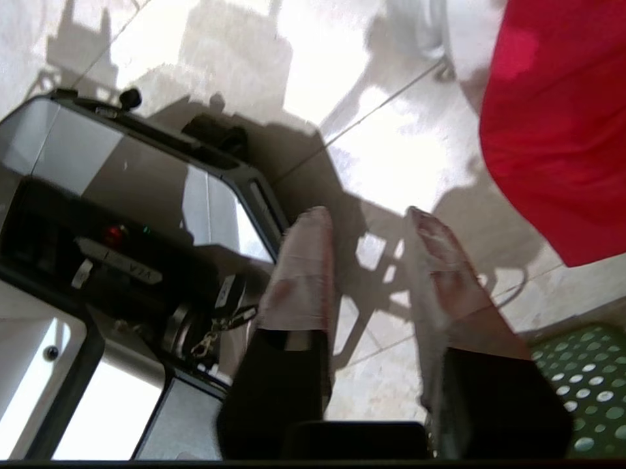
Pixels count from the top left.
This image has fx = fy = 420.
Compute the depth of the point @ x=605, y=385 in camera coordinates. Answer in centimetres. 45.8 centimetres.
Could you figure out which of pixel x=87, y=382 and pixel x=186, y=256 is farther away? Pixel x=186, y=256.
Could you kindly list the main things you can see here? I can see two gripper fingers, a black and silver piece of equipment, red material, a green item with holes, part of a white object and a tiled floor.
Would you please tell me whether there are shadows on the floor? Yes, there are.
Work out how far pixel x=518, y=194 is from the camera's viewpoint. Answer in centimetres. 26.4 centimetres.
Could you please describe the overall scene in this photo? The camera looks down past two gripper fingers at a pale tiled floor with bright light and strong shadows. A black and silver piece of equipment is on the left, with red material on the upper right. A green item with many holes is partly visible at the lower right.
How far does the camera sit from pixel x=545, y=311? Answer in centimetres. 62.0 centimetres.
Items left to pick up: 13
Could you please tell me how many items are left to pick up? 13 items
